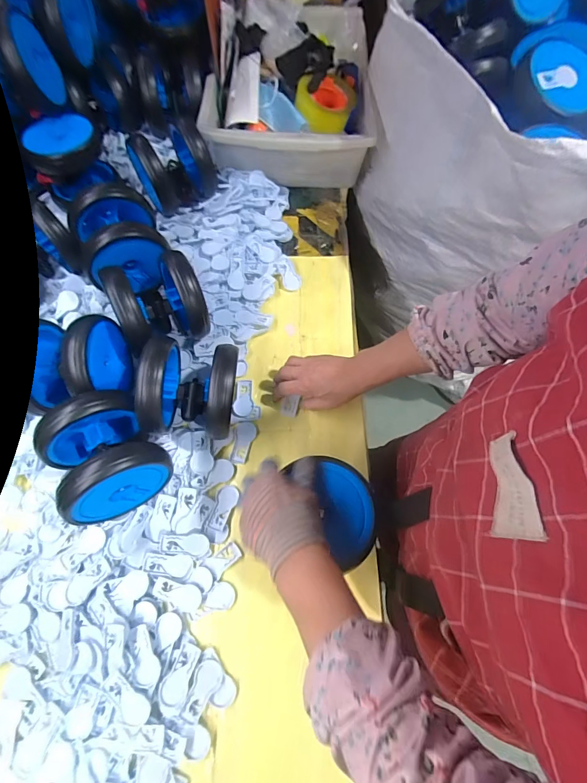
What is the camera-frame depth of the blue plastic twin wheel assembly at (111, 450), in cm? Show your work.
Opposite edges: (80, 395), (125, 515)
Real span across the line of sight ≈ 16.1 cm
Apparent span = √((125 - 80)² + (515 - 395)²) = 128 px
Focal length ≈ 370 px
Distance = focal length · real span / apparent span = 370 · 16.1 / 128 = 46.5 cm
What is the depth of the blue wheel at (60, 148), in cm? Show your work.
Opposite edges: (20, 144), (99, 144)
Real span across the line of sight ≈ 14.0 cm
Apparent span = 99 - 20 = 79 px
Distance = focal length · real span / apparent span = 370 · 14.0 / 79 = 65.6 cm
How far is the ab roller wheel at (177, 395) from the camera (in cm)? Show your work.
Opposite edges: (134, 385), (235, 385)
Real span across the line of sight ≈ 14.5 cm
Apparent span = 235 - 134 = 101 px
Distance = focal length · real span / apparent span = 370 · 14.5 / 101 = 53.1 cm
